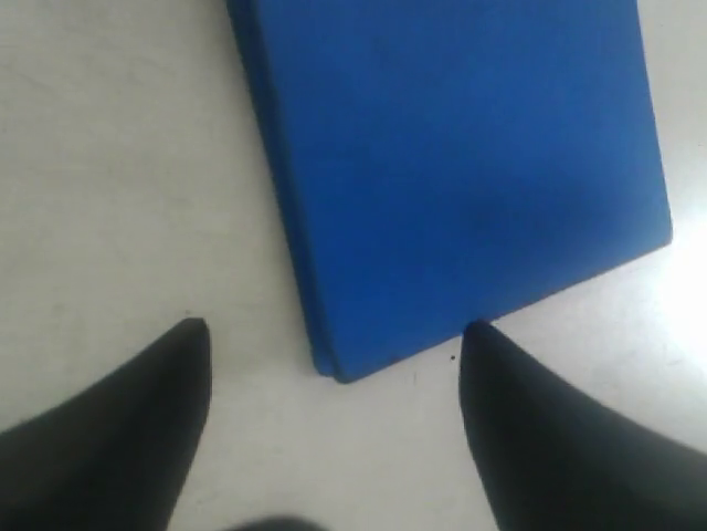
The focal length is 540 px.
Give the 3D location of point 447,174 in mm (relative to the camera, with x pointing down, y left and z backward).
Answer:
(-24, -35, -197)

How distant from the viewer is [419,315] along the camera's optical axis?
18.9 cm

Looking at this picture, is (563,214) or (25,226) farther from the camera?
(563,214)

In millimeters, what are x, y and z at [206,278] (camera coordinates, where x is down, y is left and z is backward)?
(11, 45, -168)

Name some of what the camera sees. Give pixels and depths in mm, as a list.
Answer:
- binder (464, 167): 201 mm

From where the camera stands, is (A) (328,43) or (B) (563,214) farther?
(B) (563,214)

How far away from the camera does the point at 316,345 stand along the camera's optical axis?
177 mm

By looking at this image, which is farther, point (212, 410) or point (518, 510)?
point (212, 410)

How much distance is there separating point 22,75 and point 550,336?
21.3 cm

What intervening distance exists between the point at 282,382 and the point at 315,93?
0.306 ft

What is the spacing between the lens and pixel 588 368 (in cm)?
24.5

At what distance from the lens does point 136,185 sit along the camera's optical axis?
0.529 feet

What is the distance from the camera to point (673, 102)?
0.298m

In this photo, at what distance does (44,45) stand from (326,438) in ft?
0.478

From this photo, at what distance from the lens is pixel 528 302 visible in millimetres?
215

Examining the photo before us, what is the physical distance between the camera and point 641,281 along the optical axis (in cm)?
26.9

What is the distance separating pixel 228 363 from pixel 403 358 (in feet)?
0.194

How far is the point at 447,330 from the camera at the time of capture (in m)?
0.195
